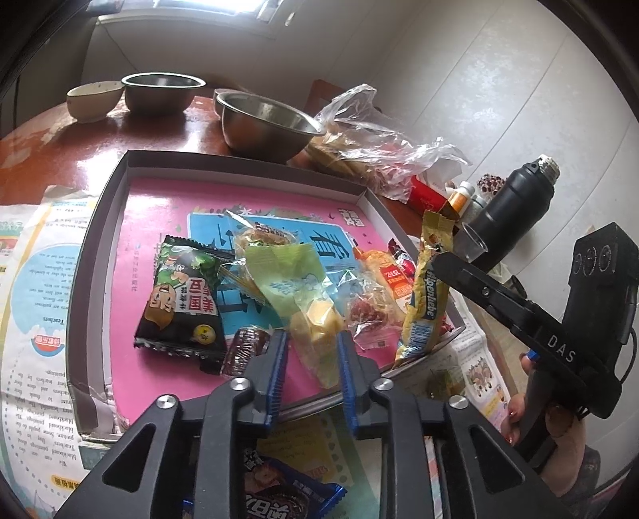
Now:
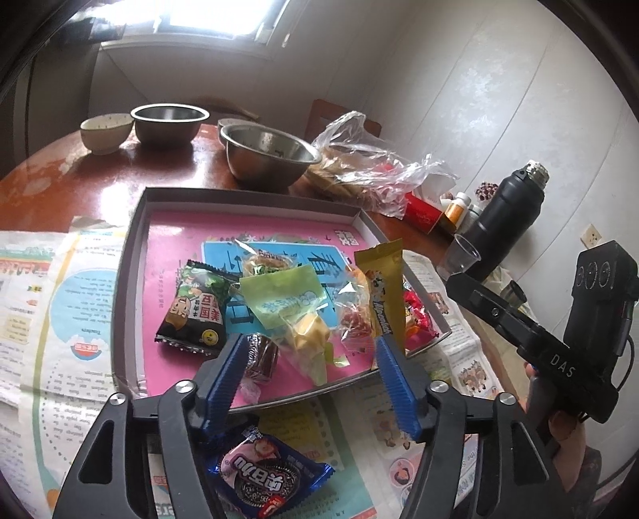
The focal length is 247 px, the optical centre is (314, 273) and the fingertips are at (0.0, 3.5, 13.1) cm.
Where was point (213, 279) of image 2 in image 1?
[200, 258]
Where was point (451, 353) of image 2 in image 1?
[459, 348]
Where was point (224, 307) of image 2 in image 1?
[214, 293]
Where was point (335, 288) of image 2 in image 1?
[342, 272]
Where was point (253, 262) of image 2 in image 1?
[248, 237]
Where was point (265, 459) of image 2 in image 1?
[267, 488]
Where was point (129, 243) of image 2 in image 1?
[100, 212]
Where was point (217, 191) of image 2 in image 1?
[208, 157]
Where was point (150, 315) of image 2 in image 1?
[121, 302]
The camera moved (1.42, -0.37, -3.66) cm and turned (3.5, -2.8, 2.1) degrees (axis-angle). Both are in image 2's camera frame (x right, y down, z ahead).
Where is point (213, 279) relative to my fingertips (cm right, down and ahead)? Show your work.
In image 1: (200, 258)
Lens distortion: small
Without the rotation = (200, 258) rotated by (-3.5, 2.8, -2.1) degrees = (214, 277)
Disparity in y = 277 - 279 = -2 px, too small to triangulate
Depth by eye ≈ 17.3 cm
Right of the camera ≈ -7.5 cm
Down from the camera ≈ 0.4 cm
From the fingertips = (right, down, depth) - fingertips = (-7.5, 0.4, 17.3) - (0.0, 3.5, 13.1) = (-7.5, -3.1, 4.2) cm
If I closed now, would that point be between the fingertips? no
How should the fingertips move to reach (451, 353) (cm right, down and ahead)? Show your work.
In image 1: (459, 348)
Lens distortion: too large to triangulate
Depth by eye ≈ 27.5 cm
Right of the camera ≈ 17.9 cm
Down from the camera ≈ 10.4 cm
From the fingertips = (right, down, depth) - fingertips = (17.9, 10.4, 27.5) - (0.0, 3.5, 13.1) = (17.9, 6.9, 14.4) cm
If I closed now, would that point be between the fingertips? no
